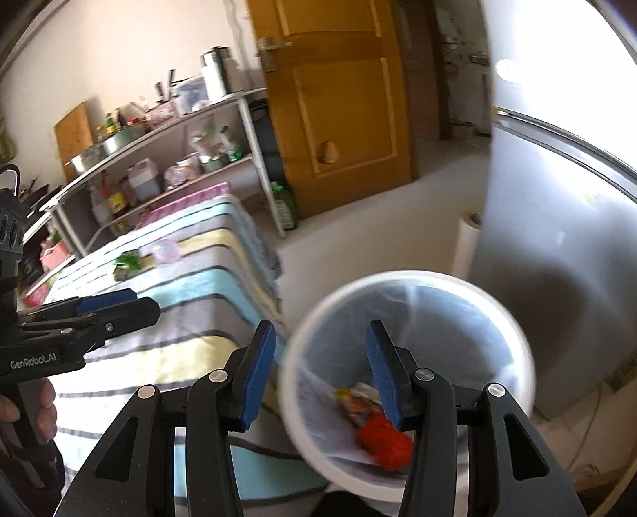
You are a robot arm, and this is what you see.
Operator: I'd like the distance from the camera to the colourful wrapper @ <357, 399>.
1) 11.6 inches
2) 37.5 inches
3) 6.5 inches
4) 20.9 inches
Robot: 1)
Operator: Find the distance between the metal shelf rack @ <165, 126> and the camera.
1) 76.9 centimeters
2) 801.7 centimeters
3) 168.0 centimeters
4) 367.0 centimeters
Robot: 1)
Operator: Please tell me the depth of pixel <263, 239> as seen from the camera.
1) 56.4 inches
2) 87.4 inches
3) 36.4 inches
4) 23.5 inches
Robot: 4)
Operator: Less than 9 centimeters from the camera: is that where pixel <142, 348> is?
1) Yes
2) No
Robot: 2)
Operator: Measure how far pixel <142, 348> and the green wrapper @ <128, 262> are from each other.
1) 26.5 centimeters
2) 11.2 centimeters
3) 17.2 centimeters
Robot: 3)
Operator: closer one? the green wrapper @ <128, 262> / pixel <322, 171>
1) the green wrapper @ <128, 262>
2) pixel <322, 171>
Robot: 1)
